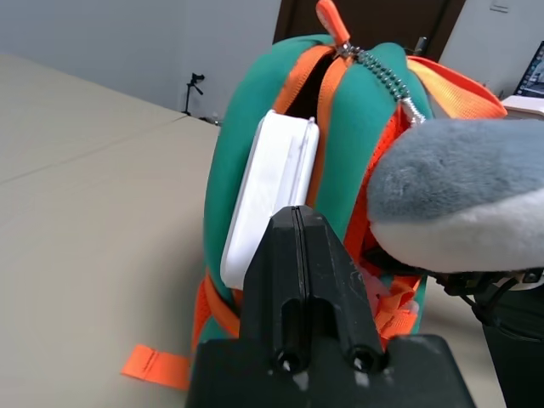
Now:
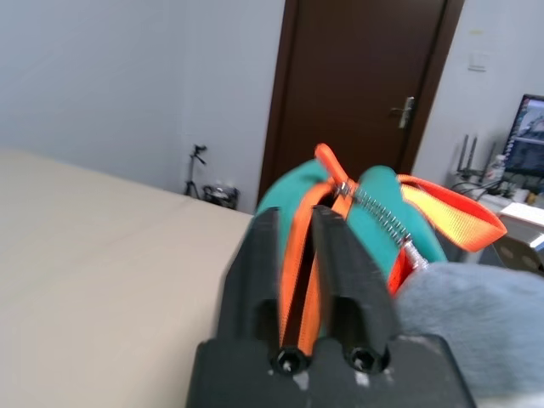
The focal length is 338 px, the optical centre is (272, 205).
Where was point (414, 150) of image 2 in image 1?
hidden
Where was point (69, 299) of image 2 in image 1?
[60, 189]
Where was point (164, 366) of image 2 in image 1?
[153, 252]
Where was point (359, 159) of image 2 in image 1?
hidden
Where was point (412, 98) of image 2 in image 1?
[425, 38]
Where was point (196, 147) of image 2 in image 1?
[194, 76]
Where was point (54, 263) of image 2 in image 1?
[45, 157]
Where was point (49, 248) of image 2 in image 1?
[39, 144]
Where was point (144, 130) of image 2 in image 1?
[139, 51]
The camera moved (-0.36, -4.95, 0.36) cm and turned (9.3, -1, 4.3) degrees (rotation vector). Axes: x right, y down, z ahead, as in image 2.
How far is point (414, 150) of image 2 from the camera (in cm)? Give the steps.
Match in image 1: hidden, so can't triangulate
Depth by eye ≈ 209.1 cm
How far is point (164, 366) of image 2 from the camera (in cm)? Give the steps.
Match in image 1: (153, 252)
Lens distortion: small
Without the rotation = (153, 252) rotated by (-9.3, 1, -4.3) degrees = (161, 318)
Parallax in y = 318 − 366 = -48 px
Pixels from centre = 318 − 205 = 113 px
Depth = (focal length × move down − pixels from centre × move ahead) / parallax = (338 × (-4.95) − 113 × 0.36) / (-48) = (-1673.1 − 40.68) / (-48) = -1713.78 / (-48) = 35.7 cm
